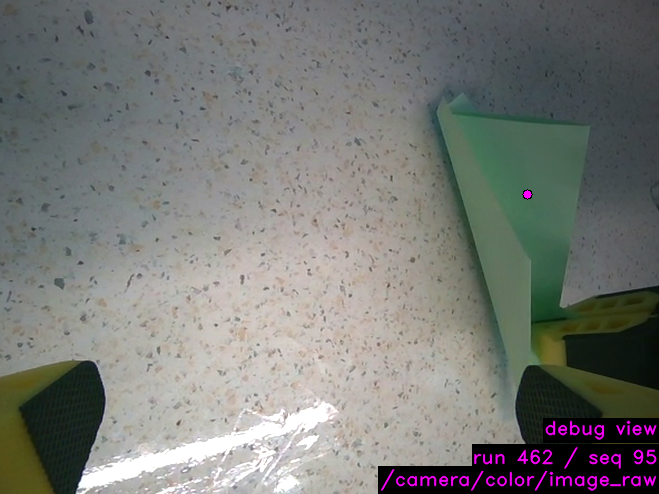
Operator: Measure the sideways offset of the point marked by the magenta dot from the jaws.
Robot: 14.0 cm to the right to line up with the point marked by the magenta dot.
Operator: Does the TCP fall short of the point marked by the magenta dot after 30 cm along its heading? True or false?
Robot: False
